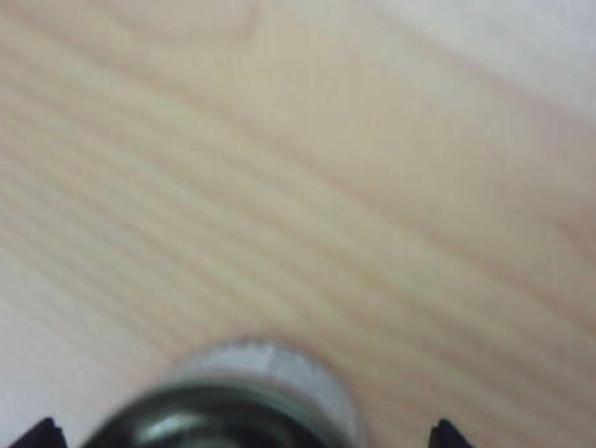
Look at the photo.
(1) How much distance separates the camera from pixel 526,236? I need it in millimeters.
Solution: 135
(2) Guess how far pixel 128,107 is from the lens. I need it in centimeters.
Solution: 14.1
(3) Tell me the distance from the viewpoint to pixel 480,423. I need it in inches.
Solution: 5.4
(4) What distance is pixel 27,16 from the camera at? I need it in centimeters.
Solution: 14.3
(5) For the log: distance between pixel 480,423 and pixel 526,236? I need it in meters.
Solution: 0.044
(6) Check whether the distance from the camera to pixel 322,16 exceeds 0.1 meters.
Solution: yep
